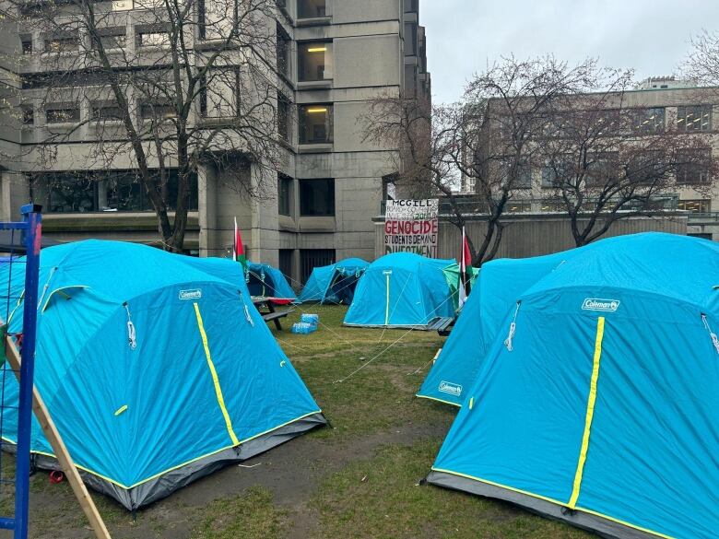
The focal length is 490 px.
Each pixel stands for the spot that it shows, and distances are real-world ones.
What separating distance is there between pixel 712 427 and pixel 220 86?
22.2 meters

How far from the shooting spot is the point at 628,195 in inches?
793

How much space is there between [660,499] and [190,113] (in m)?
22.0

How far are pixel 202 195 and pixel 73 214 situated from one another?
273 inches

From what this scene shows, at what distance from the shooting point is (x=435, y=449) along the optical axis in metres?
5.64

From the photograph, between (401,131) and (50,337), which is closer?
(50,337)

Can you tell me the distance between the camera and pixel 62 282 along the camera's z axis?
5.25m

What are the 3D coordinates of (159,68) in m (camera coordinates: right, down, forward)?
(-6.49, -6.51, 15.84)

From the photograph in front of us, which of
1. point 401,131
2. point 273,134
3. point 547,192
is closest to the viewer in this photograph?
point 273,134

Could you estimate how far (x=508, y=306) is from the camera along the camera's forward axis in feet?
21.4

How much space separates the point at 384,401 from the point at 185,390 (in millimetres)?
3315

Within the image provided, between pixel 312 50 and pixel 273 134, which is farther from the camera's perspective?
pixel 312 50

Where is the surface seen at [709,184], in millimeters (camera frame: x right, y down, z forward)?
(14675, -3558, 20531)

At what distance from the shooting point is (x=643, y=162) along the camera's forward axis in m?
19.2

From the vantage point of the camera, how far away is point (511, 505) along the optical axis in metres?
4.26

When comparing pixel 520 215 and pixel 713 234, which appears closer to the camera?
pixel 520 215

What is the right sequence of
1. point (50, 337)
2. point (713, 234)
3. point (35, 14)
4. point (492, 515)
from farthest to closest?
point (713, 234)
point (35, 14)
point (50, 337)
point (492, 515)

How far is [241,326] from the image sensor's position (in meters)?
5.79

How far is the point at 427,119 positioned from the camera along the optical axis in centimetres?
2155

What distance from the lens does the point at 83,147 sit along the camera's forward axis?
22.8 m

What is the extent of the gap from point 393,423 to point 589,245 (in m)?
3.29

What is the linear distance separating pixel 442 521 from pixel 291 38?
28.9 m

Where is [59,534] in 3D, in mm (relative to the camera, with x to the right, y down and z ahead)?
(-2450, 2168, 3996)
